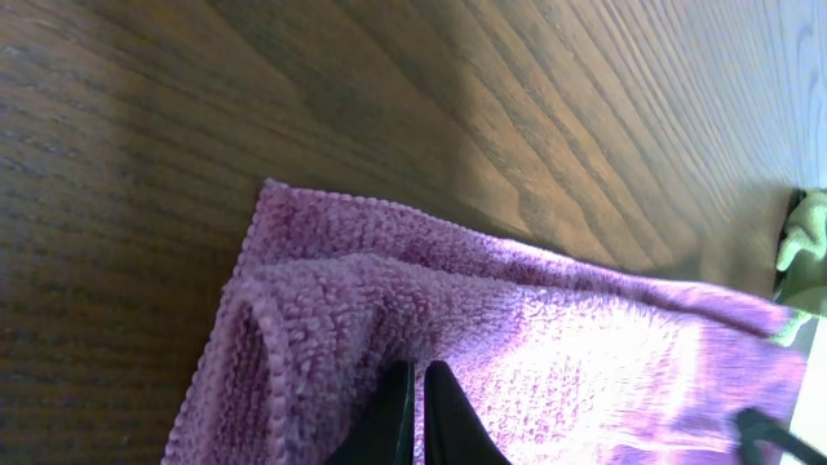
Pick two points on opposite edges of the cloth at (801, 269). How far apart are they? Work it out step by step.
Physical size ≈ 13.8 cm
Endpoints: (800, 326), (804, 197)
Apparent size = √((804 - 800)² + (326 - 197)²) = 129 px
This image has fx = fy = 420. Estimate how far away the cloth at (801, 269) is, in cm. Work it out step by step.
Distance from the camera = focal length · physical size / apparent size = 420 · 13.8 / 129 = 44.9 cm
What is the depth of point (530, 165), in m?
0.14
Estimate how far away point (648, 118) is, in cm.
19.2
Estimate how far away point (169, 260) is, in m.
0.08
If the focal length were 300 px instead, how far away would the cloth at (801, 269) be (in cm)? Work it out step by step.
Distance from the camera = focal length · physical size / apparent size = 300 · 13.8 / 129 = 32.1 cm
